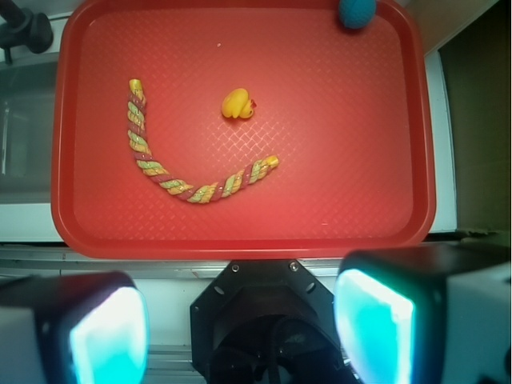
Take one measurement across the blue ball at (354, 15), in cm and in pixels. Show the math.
Actual size ≈ 3.9 cm
Opposite edges: (339, 15), (374, 15)
Size in the image = 374 - 339 = 35 px
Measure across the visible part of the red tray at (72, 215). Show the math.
Actual size ≈ 41.9 cm
Opposite edges: (54, 130), (430, 130)
Size in the image = 430 - 54 = 376 px
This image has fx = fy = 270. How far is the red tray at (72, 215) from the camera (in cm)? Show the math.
Depth = focal length · actual size / size in the image = 270 · 41.9 / 376 = 30.1 cm
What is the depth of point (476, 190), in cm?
27.3
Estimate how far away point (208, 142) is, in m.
0.291
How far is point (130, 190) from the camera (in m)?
0.286
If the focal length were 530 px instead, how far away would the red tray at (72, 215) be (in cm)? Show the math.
Depth = focal length · actual size / size in the image = 530 · 41.9 / 376 = 59.1 cm
